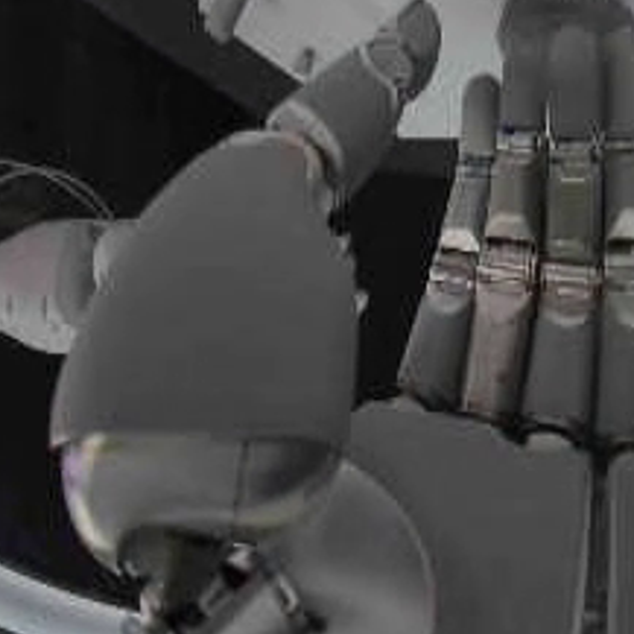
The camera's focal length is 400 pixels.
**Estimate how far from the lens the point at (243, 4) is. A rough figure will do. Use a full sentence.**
The point at (243, 4) has a depth from the camera of 17 centimetres.

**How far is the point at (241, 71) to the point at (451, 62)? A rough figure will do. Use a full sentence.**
Going straight from the point at (241, 71) to the point at (451, 62) covers 34 centimetres.

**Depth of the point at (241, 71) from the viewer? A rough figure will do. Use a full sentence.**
The range from the camera to the point at (241, 71) is 45 centimetres.

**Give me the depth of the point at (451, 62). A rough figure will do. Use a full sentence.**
The camera is separated from the point at (451, 62) by 19 centimetres.

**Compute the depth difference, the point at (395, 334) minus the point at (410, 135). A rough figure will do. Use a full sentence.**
The additional distance from the camera to the point at (395, 334), beyond the point at (410, 135), is 61 centimetres.

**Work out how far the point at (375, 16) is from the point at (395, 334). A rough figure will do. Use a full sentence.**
As the crow flies, the point at (375, 16) to the point at (395, 334) is 83 centimetres.

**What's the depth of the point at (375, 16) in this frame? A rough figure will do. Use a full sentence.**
Seen from the camera, the point at (375, 16) lies at a depth of 17 centimetres.

